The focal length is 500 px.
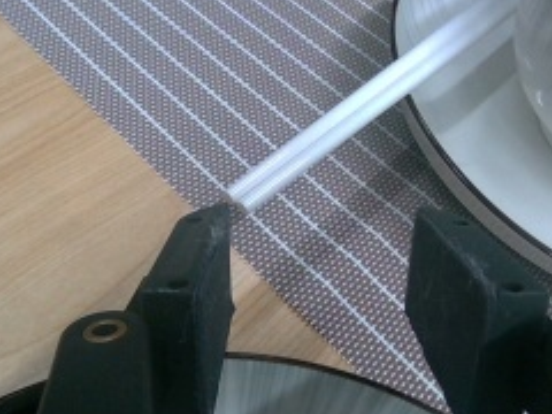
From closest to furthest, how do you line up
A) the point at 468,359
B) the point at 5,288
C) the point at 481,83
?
the point at 468,359 → the point at 5,288 → the point at 481,83

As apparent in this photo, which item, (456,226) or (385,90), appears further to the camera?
(385,90)

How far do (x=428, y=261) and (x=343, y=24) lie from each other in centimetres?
15.4

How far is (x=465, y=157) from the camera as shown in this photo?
0.171 meters

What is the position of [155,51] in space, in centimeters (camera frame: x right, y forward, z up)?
(-4.8, 20.0, 6.1)

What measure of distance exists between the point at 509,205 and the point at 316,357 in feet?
0.267

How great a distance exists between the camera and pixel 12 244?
151 millimetres

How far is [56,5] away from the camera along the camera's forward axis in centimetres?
20.9

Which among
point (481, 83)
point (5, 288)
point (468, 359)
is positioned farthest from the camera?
point (481, 83)

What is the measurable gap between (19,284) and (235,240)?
0.213 feet

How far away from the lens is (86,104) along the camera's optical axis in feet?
0.599

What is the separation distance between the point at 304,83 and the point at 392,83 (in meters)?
0.050

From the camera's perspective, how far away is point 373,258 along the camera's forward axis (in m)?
0.160

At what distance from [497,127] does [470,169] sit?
0.087 feet

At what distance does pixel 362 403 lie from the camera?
0.101m

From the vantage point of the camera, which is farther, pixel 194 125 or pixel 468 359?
pixel 194 125

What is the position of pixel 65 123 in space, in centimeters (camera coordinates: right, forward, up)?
(-7.4, 17.8, 2.9)

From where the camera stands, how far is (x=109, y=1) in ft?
0.700

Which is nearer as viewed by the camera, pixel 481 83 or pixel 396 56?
pixel 396 56

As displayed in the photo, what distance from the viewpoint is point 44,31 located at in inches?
7.89

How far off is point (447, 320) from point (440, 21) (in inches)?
6.24

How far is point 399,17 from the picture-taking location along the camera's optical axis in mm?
176

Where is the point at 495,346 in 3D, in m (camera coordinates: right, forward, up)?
(0.033, 0.074, -0.021)
